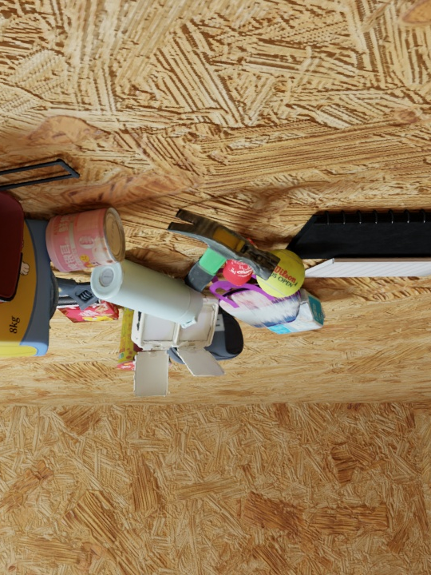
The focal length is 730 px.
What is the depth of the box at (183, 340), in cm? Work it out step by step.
Opposite edges: (137, 309), (137, 396)
Actual size parallel to the image plane ~ 14.4 cm
Size in pixels = 396 - 309 = 87 px
Distance = focal length * actual size / size in pixels = 730 * 14.4 / 87 = 120.8 cm
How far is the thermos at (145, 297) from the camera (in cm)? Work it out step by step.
Opposite edges: (91, 272), (200, 309)
Actual size parallel to the image plane ~ 17.2 cm
Size in pixels = sqrt((200 - 91)**2 + (309 - 272)**2) = 115 px
Distance = focal length * actual size / size in pixels = 730 * 17.2 / 115 = 109.2 cm
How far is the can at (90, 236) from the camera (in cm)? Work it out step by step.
Opposite edges: (46, 245), (124, 233)
Actual size parallel to the image plane ~ 9.3 cm
Size in pixels = sqrt((124 - 46)**2 + (245 - 233)**2) = 79 px
Distance = focal length * actual size / size in pixels = 730 * 9.3 / 79 = 85.9 cm
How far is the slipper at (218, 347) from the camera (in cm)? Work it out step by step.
Opposite edges: (176, 362), (233, 316)
Actual size parallel to the image plane ~ 13.4 cm
Size in pixels = sqrt((233 - 176)**2 + (362 - 316)**2) = 73 px
Distance = focal length * actual size / size in pixels = 730 * 13.4 / 73 = 134.0 cm
